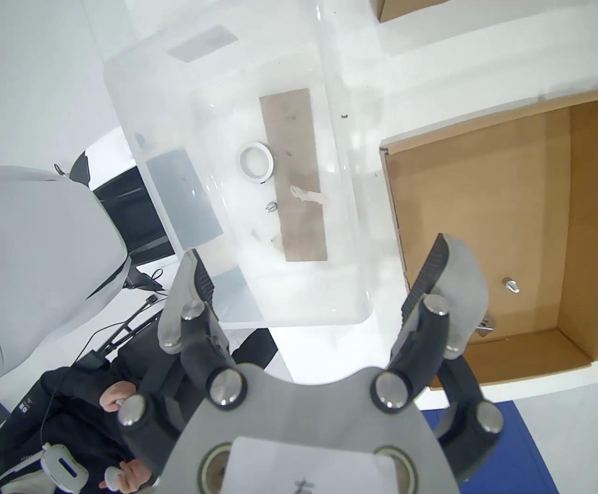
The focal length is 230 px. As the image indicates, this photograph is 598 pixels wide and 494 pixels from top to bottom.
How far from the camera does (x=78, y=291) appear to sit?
262mm

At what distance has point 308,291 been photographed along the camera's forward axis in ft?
1.13

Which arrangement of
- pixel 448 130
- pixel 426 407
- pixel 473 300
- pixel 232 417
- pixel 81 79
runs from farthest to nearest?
1. pixel 81 79
2. pixel 426 407
3. pixel 448 130
4. pixel 473 300
5. pixel 232 417

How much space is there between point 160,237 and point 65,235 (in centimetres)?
57.3

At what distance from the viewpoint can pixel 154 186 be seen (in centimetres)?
21.1

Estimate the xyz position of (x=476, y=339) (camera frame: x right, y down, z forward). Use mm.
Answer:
(256, 157, 324)

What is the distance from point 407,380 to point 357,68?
278mm

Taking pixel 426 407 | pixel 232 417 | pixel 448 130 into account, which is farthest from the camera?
pixel 426 407

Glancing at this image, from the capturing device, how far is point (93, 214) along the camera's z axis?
0.979 ft

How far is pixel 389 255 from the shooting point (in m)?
0.30

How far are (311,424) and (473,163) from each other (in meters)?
0.29

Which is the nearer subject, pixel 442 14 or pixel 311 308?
pixel 442 14

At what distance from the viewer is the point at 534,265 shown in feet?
0.90

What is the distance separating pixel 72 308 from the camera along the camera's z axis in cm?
25.6

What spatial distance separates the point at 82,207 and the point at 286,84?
1.045 ft

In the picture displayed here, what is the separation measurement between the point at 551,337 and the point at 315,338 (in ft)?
1.12

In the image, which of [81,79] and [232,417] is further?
[81,79]

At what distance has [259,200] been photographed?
30.2 cm

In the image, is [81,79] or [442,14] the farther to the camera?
[81,79]

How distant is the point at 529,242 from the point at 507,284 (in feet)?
0.20

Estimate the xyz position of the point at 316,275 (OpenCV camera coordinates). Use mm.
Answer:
(18, 60, 331)

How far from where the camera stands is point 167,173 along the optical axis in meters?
0.23

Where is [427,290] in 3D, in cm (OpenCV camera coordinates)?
(4.9, 2.2, 8.8)
